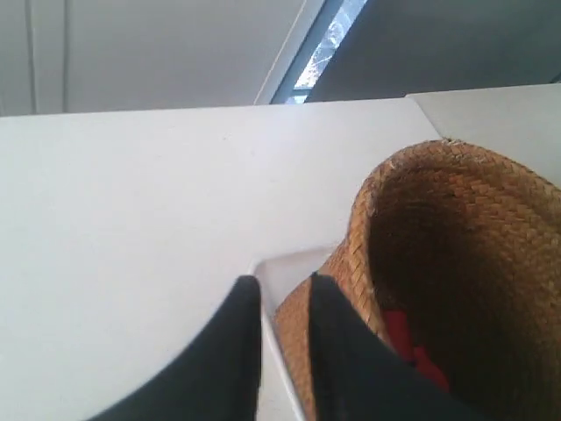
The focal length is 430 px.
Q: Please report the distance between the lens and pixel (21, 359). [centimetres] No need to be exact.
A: 37
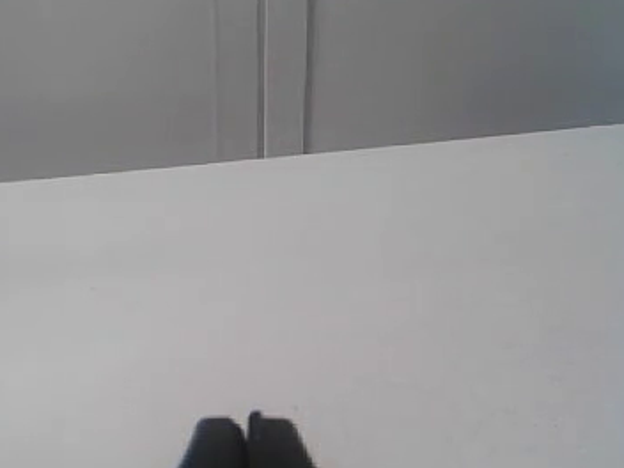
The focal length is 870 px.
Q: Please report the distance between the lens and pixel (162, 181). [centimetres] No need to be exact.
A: 73
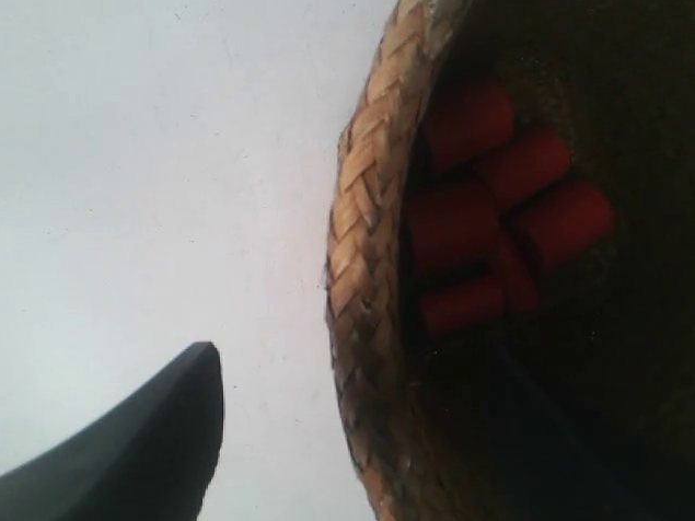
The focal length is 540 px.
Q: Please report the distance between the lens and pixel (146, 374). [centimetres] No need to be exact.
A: 33
